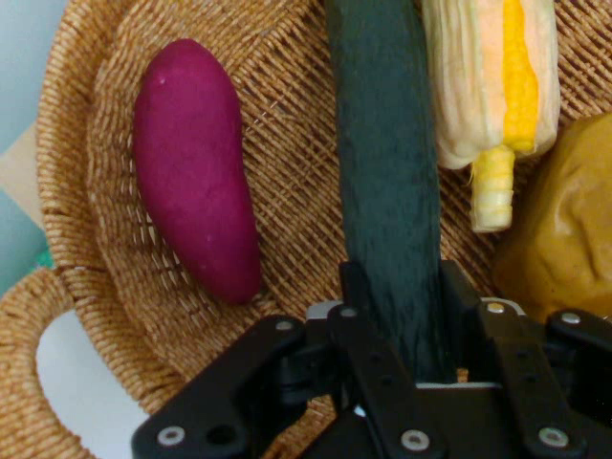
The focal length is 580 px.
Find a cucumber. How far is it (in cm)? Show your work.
Location: (389, 190)
Endpoints: (342, 194), (438, 186)
Size in pixels = sqrt((438 - 342)^2 + (194 - 186)^2) = 96 px
Physical size: about 3.2 cm
Distance from the camera = focal length * physical size / size in pixels = 580 * 3.2 / 96 = 19.3 cm
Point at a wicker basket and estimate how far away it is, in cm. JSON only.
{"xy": [156, 329], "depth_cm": 23.4}
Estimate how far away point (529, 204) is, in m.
0.232
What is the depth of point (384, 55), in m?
0.195
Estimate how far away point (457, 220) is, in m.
0.271
